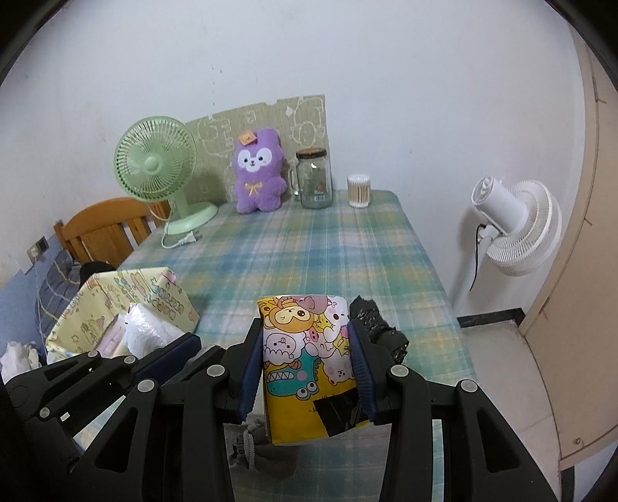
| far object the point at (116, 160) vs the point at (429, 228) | point at (429, 228) |
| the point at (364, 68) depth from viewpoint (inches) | 17 |
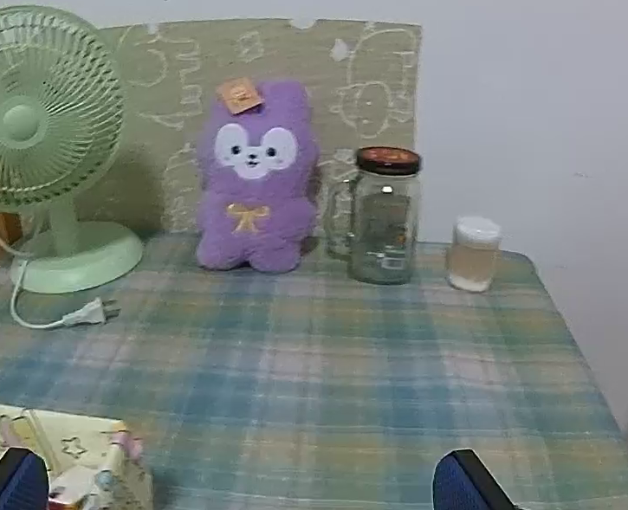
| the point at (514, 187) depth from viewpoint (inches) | 26 |
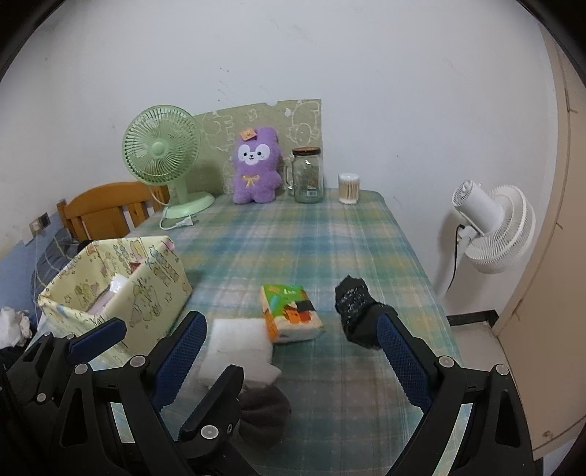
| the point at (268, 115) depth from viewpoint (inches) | 23 |
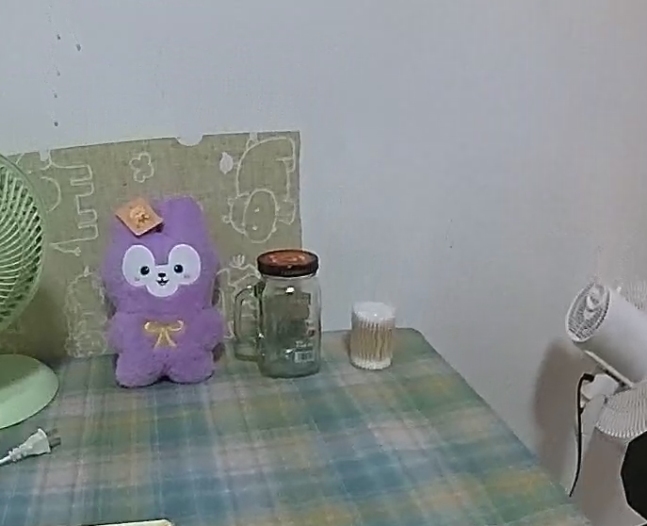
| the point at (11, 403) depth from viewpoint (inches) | 23 |
